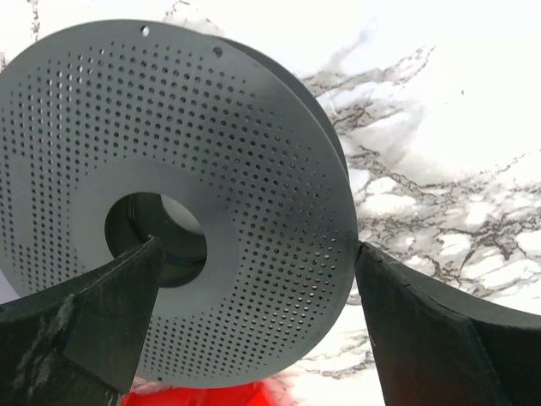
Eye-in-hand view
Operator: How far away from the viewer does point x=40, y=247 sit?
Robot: Roughly 0.176 meters
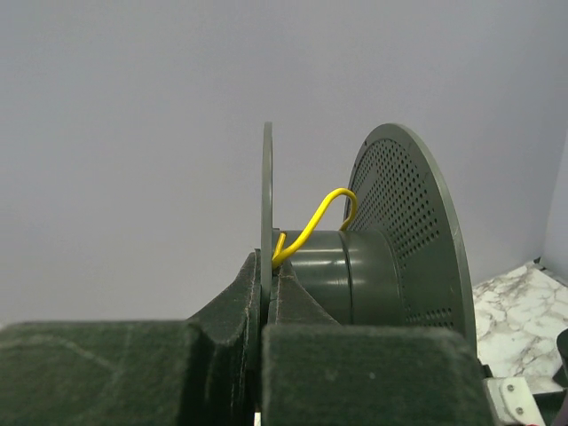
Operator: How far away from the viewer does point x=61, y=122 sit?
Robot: Roughly 0.488 meters
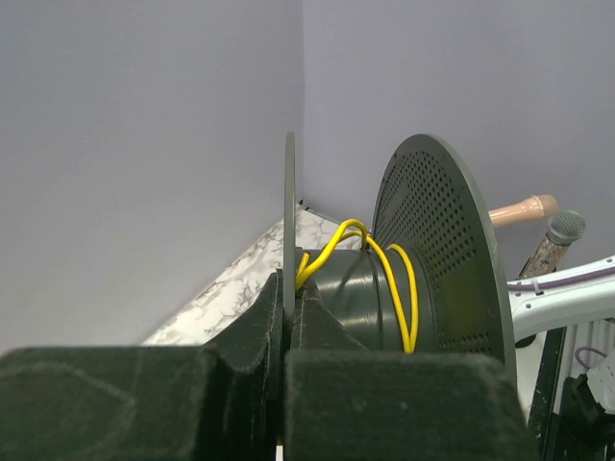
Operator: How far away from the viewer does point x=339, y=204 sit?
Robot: Roughly 1.104 meters
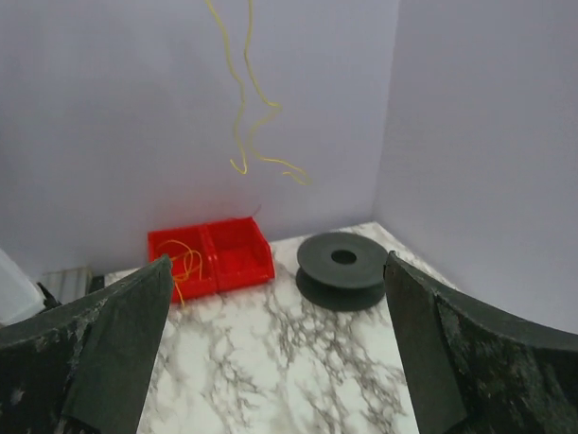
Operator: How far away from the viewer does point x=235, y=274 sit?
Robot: Roughly 0.759 meters
